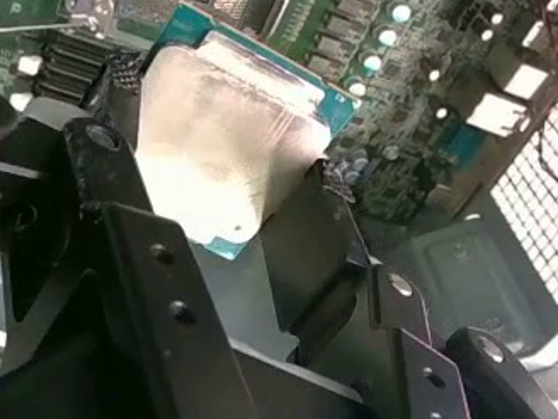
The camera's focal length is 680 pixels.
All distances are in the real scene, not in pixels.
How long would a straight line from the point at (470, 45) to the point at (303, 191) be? 21.5cm
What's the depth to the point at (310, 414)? 8.6cm
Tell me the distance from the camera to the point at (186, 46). 13.8cm
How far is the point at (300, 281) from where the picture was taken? 13.4cm
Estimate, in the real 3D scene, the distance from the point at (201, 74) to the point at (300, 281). 4.6cm
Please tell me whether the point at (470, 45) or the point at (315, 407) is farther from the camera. the point at (470, 45)
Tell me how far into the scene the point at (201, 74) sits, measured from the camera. 13.7cm
